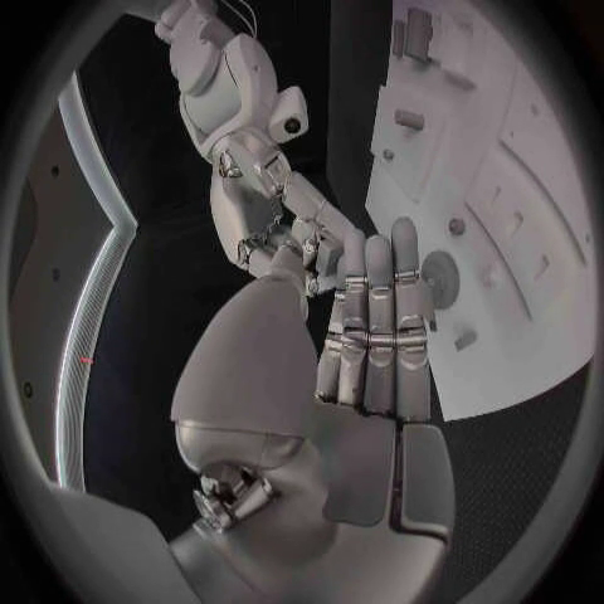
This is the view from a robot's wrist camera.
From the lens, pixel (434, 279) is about 18 centimeters away.
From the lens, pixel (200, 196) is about 138 centimeters away.
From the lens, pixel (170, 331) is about 78 centimeters away.
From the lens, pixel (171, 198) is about 129 centimeters away.
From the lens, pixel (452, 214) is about 15 centimeters away.
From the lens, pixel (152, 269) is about 100 centimeters away.
